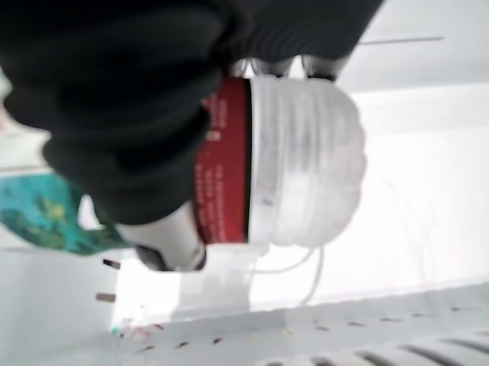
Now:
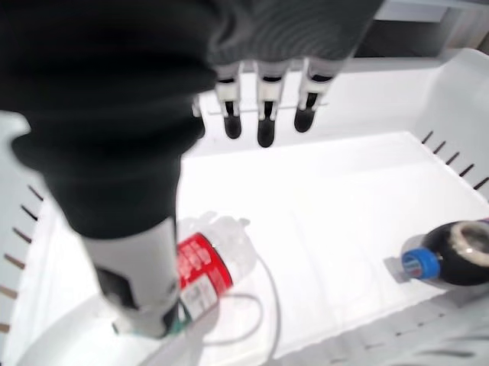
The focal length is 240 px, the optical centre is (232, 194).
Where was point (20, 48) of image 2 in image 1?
on the gripper
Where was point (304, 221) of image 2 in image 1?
[392, 187]
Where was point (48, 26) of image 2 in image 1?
on the gripper
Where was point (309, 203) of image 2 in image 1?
[400, 167]
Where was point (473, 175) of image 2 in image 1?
out of view
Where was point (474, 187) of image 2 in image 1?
out of view
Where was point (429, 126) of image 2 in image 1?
out of view
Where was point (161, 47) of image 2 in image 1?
on the gripper
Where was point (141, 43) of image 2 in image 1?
on the gripper
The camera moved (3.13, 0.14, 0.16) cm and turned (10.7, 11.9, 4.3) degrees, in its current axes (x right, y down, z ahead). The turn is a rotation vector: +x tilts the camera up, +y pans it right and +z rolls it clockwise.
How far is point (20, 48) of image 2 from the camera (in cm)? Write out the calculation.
Match in image 1: it moves with the camera, so can't triangulate
Estimated depth ~ 3.9 cm
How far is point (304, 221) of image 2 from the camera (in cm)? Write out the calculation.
Match in image 1: (392, 187)
Lens distortion: small
Without the rotation = (392, 187) rotated by (-10.7, -11.9, -4.3) degrees = (329, 221)
Shift in x = 329 - 304 = 25 px
Pixels from centre = 329 - 232 = 97 px
Depth = (focal length * move right - pixels from centre * move ahead) / shift = (240 * 3.13 - 97 * 0.16) / 25 = (751.2 - 15.52) / 25 = 735.68 / 25 = 29.4 cm
